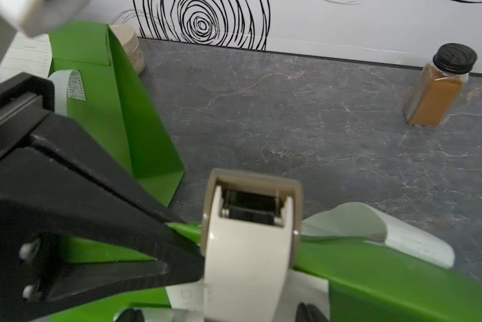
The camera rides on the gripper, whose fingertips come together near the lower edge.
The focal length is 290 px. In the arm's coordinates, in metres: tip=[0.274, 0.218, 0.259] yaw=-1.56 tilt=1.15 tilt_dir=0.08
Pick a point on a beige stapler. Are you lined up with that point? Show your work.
Beige stapler: pixel (245, 278)
Going straight down, the gripper lands at: (221, 319)
Error right in the picture ~ 0.010 m
Error up in the picture ~ 0.008 m
Picture right, in the arm's axes = (cos(yaw), sin(yaw)) = (cos(-1.56), sin(-1.56)) = (0.011, -1.000)
Picture up, in the arm's axes = (-sin(yaw), cos(yaw)) = (1.000, 0.011)
Move = error right * picture right + error up * picture up = 0.010 * (0.011, -1.000) + 0.008 * (1.000, 0.011) = (0.008, -0.010) m
Goal = tip + move = (0.274, 0.218) + (0.008, -0.010) = (0.282, 0.208) m
Length of the move = sqrt(0.008**2 + (-0.010)**2) = 0.013 m
Lined up (within 0.02 m)? 0.013 < 0.02, so yes
